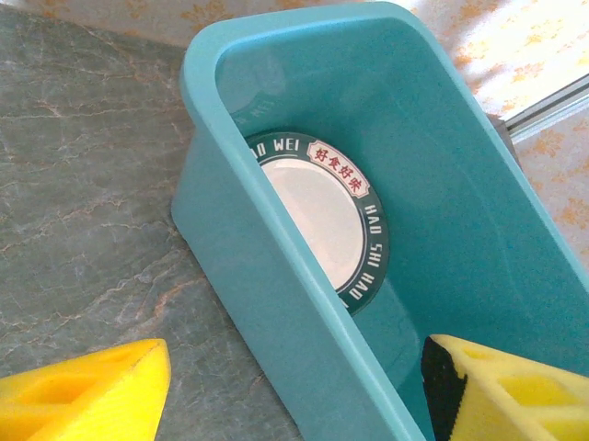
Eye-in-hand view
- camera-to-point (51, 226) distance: 11.1 in
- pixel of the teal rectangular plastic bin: (479, 212)
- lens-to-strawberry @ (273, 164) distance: not in view
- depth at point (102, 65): 13.5 in
